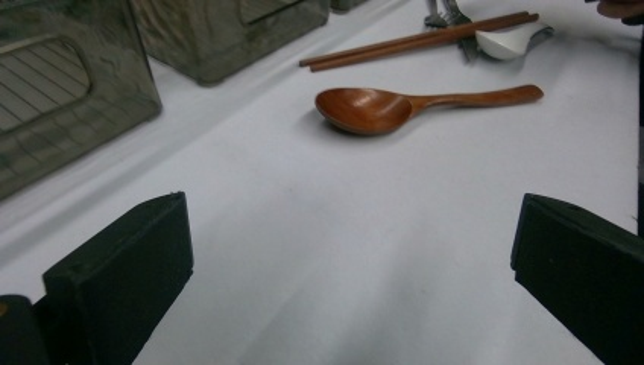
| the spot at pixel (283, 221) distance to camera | 16.5 cm |
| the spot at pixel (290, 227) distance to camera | 16.3 cm |
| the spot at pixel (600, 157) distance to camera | 22.0 cm |
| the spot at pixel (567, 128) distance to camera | 23.7 cm |
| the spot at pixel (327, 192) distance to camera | 17.9 cm |
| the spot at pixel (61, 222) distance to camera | 15.3 cm |
